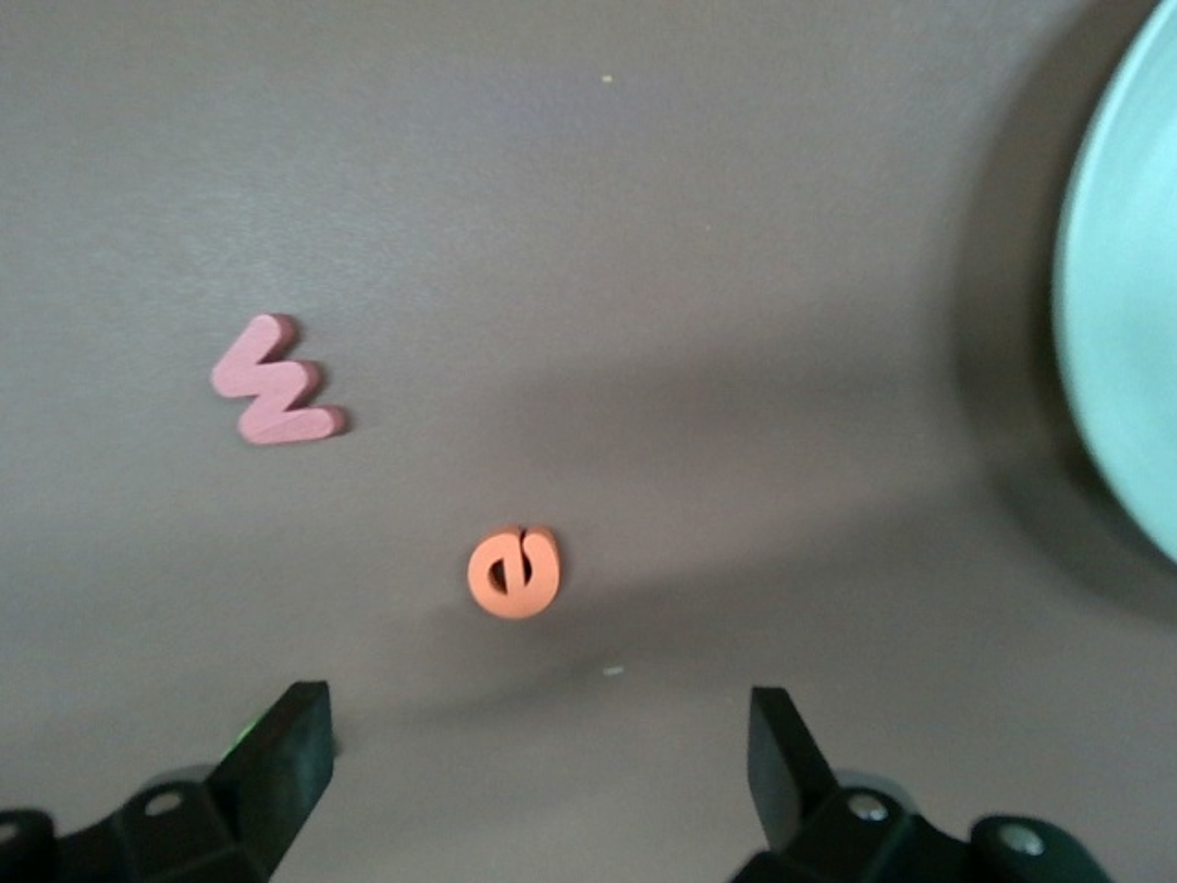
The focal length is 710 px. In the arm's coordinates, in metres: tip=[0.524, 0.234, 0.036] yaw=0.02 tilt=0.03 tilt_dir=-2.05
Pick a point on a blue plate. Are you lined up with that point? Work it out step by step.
Blue plate: at (1117, 240)
Where the gripper would land: (556, 627)
Gap right in the picture ≈ 0.144 m
Gap up in the picture ≈ 0.106 m
Picture right, in the arm's axes = (cos(yaw), sin(yaw)) = (cos(0.02), sin(0.02)) = (1.000, 0.020)
Picture up, in the arm's axes = (-sin(yaw), cos(yaw)) = (-0.020, 1.000)
Move = gap right × picture right + gap up × picture up = 0.144 × (1.000, 0.020) + 0.106 × (-0.020, 1.000) = (0.142, 0.109) m
Goal = tip + move = (0.524, 0.234) + (0.142, 0.109) = (0.666, 0.343) m
Distance to move = √(0.142² + 0.109²) = 0.179 m
Lined up (within 0.02 m)? 0.179 ≥ 0.02, so no
